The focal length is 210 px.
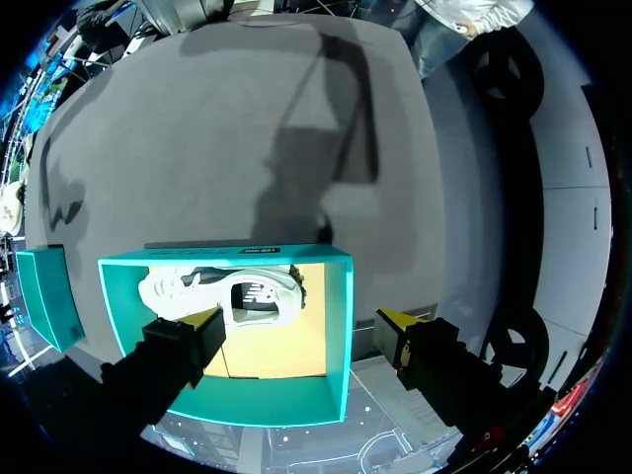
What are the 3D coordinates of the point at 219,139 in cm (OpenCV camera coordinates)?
(-16.5, -17.9, 33.3)

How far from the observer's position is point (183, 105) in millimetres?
315

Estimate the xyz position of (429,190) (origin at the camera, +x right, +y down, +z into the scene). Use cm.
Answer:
(25.5, -9.8, 38.5)

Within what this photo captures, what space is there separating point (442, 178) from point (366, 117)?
217 millimetres

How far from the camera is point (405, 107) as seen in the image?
367 mm

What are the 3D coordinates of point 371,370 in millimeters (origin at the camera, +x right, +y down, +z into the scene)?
(142, 305, 388)

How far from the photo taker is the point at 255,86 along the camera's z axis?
33.0 centimetres

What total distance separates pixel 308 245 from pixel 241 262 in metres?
0.139

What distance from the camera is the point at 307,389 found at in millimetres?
338

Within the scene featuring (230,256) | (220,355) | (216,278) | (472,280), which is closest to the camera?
(230,256)

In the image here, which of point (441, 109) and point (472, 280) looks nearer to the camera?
point (441, 109)

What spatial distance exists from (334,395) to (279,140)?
476 millimetres

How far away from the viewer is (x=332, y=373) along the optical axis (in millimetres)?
320

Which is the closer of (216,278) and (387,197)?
(216,278)

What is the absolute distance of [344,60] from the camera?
343 millimetres

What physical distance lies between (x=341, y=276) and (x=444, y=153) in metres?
0.389

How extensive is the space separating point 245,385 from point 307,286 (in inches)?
10.19

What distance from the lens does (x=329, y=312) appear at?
0.339 meters

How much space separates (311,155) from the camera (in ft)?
1.161

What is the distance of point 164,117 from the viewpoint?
31.2 centimetres

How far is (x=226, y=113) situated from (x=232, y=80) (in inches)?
3.39

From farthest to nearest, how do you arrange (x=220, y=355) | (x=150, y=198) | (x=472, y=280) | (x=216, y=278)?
1. (x=472, y=280)
2. (x=220, y=355)
3. (x=150, y=198)
4. (x=216, y=278)
